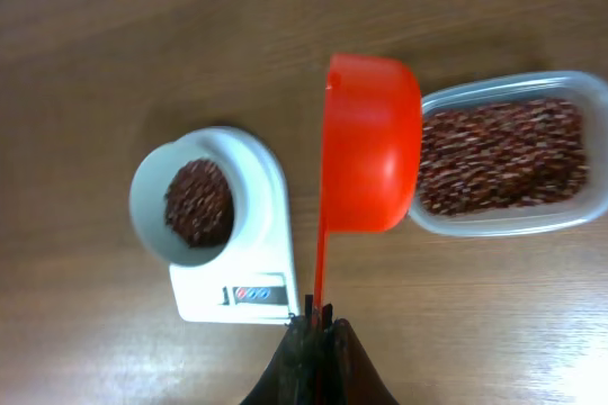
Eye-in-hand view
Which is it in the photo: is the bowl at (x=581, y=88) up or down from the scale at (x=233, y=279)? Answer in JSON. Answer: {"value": "up"}
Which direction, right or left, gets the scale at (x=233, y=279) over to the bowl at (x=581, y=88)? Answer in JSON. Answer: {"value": "right"}
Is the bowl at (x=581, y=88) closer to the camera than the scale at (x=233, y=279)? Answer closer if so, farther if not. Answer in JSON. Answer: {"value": "closer"}
